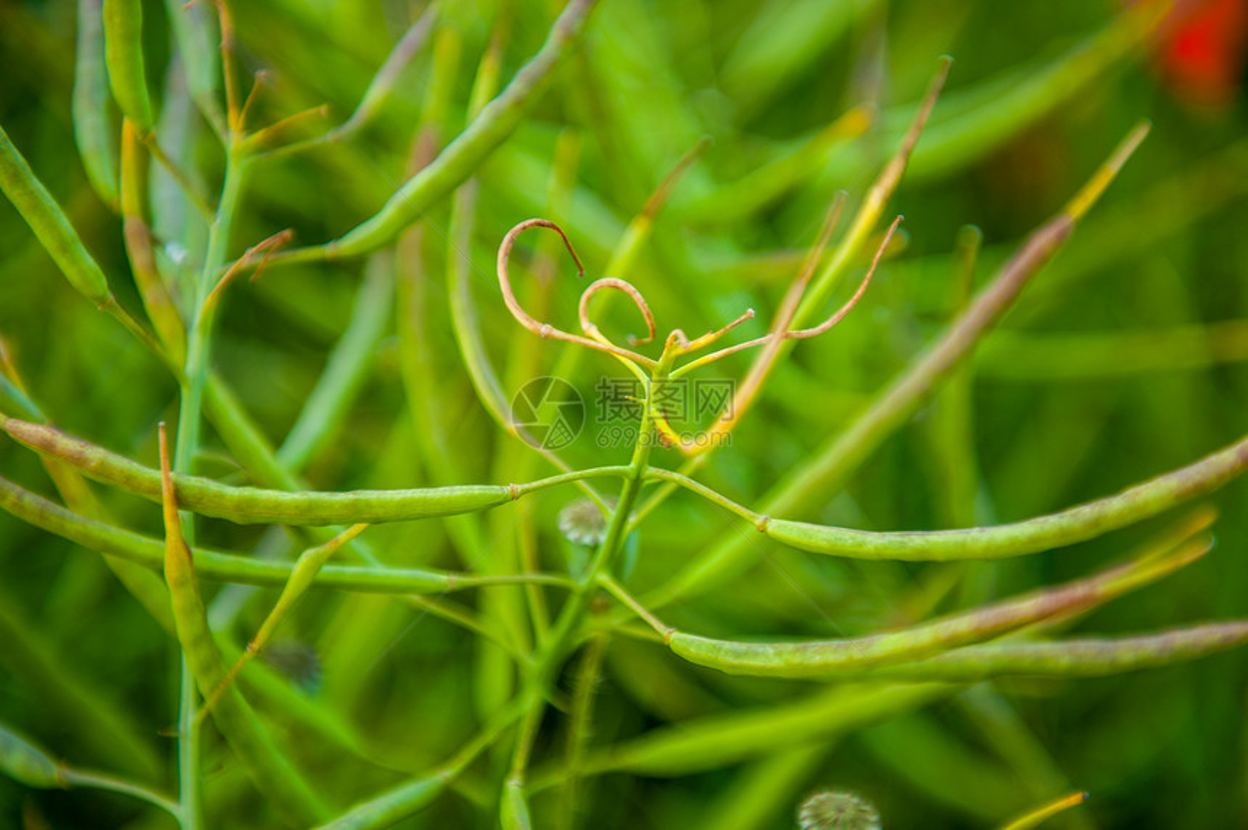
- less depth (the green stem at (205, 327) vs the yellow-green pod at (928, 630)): The yellow-green pod
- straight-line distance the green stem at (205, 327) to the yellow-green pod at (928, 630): 4 inches
